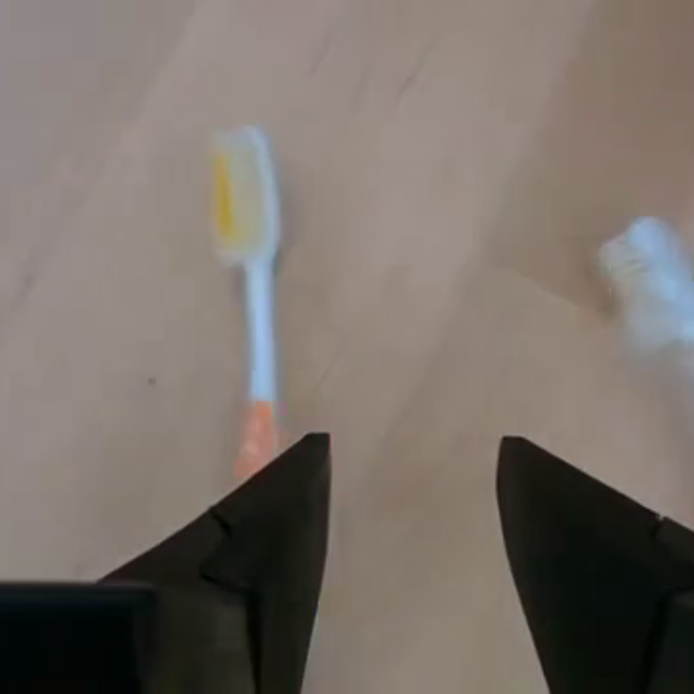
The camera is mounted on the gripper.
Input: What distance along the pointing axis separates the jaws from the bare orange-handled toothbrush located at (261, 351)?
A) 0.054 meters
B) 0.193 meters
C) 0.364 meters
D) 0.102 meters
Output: A)
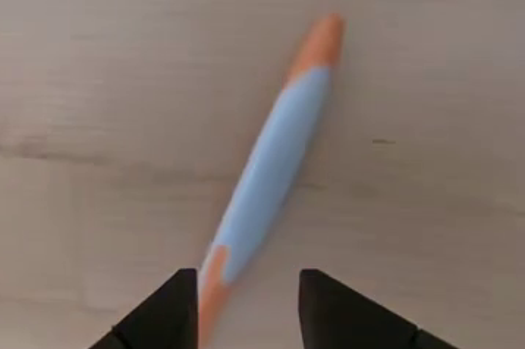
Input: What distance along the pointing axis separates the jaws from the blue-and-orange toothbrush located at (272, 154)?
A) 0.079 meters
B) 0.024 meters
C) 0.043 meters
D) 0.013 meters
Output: B)
